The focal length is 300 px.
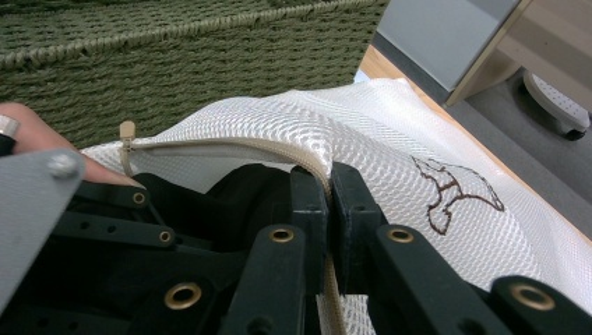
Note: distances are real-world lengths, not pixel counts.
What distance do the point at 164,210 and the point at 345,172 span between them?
0.357ft

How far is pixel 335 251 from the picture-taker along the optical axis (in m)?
0.087

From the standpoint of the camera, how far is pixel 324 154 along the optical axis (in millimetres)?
124

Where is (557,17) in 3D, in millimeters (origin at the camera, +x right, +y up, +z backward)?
(881, 503, -1015)

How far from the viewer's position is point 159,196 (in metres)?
0.167

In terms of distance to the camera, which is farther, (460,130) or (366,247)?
(460,130)

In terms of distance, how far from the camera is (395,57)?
4.936ft

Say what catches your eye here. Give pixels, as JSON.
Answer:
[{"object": "mesh bag", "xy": [391, 140]}, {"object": "small logo", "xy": [453, 189]}]

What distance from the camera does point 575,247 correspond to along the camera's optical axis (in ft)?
1.019

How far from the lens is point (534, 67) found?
3.668 feet

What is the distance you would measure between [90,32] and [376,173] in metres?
0.397

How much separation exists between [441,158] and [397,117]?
0.235 feet

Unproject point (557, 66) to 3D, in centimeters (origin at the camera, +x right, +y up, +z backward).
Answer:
(92.7, 35.6, -106.5)

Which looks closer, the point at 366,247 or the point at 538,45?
the point at 366,247

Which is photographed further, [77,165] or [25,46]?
[25,46]

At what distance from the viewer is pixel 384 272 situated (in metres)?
0.064

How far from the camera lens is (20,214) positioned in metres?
0.069
